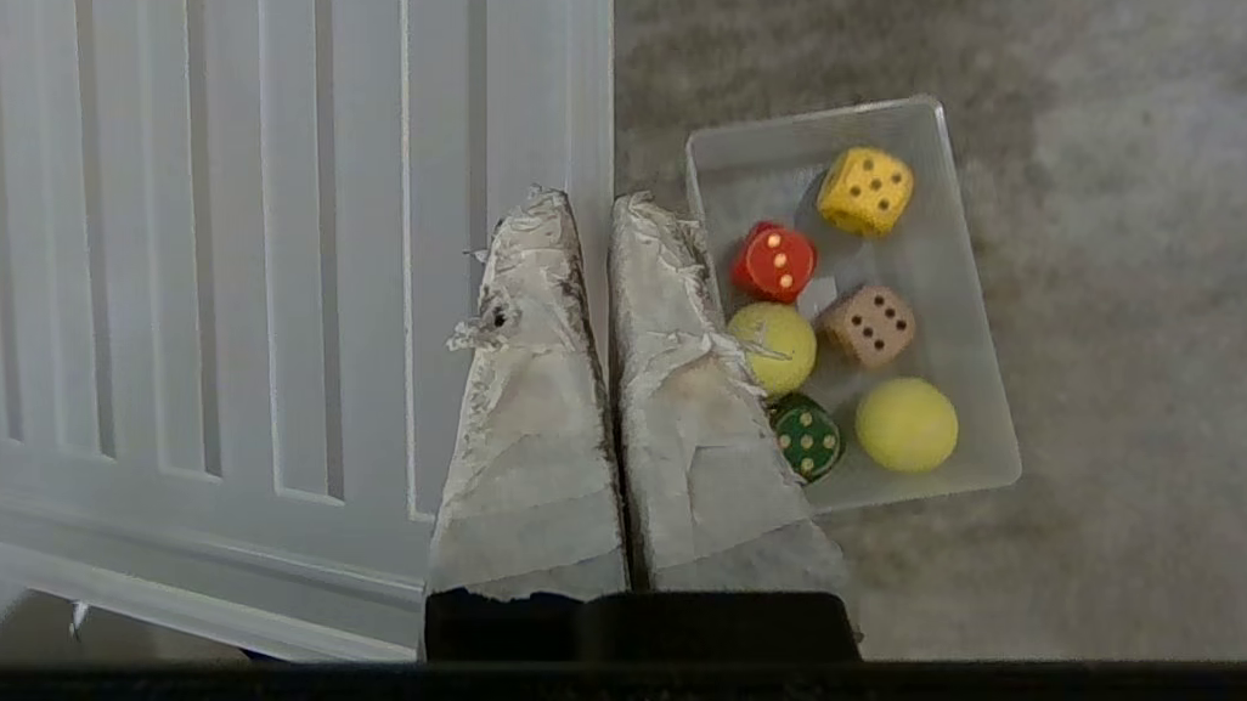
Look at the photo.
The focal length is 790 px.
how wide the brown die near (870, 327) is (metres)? 0.053 m.
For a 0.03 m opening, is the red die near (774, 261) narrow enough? Nope.
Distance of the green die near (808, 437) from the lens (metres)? 0.541 m.
